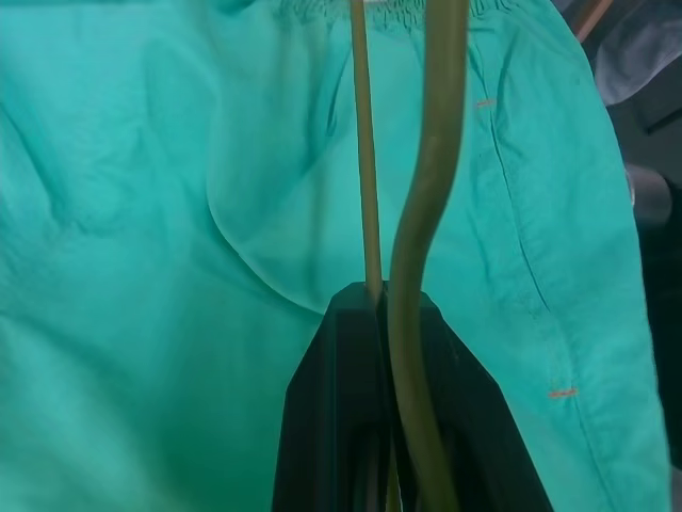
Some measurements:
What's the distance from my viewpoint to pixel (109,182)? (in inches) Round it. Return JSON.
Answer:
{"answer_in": 6}
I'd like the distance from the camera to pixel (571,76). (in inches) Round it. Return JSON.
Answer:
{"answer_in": 7}
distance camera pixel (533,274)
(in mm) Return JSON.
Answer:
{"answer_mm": 157}
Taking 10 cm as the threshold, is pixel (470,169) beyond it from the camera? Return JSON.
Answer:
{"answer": true}
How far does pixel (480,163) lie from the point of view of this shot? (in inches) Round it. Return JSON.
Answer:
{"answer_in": 7}
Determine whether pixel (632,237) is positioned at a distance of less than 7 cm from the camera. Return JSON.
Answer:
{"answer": false}
